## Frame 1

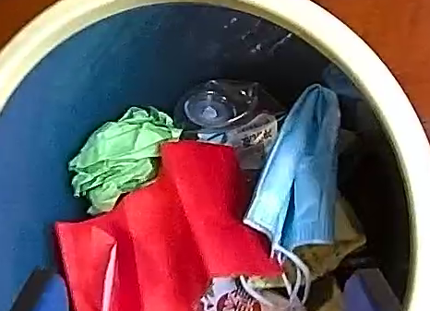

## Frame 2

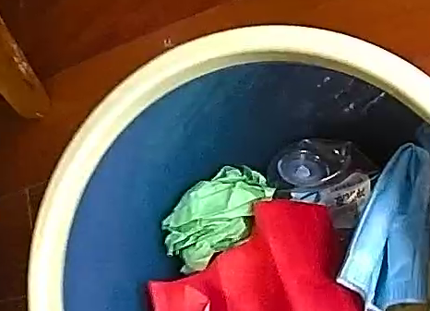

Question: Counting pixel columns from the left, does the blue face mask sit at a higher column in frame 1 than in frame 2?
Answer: no

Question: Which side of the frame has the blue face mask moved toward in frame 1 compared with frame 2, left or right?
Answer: left

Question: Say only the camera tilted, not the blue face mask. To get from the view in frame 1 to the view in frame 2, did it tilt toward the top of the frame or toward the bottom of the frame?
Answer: toward the top of the frame

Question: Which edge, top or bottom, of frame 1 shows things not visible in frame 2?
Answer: bottom

